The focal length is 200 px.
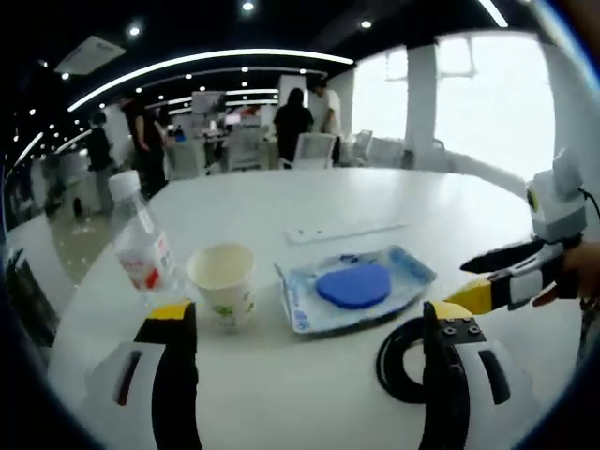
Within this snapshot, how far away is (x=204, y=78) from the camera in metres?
3.786

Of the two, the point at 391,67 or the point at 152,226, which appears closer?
the point at 152,226

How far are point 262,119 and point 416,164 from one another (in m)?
4.886

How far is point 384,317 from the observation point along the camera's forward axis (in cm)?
20.6

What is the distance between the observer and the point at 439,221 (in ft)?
1.471

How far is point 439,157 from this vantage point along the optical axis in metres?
1.254

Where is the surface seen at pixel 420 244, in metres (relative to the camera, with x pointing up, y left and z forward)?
(-0.049, -0.227, 0.353)

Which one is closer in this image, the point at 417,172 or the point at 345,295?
the point at 345,295

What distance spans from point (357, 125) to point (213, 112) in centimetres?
292.4

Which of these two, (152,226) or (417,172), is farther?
(417,172)

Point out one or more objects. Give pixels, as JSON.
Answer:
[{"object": "bench", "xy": [281, 394]}]

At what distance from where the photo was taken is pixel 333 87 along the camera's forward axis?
449.0cm

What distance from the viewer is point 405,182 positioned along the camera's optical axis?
0.807m

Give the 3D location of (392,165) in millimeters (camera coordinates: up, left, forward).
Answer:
(682, -1062, 2274)

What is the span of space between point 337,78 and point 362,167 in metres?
3.599

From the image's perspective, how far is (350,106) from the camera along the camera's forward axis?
399.9 centimetres

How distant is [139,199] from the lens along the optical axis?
13.5 centimetres

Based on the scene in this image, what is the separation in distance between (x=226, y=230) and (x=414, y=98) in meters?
3.156
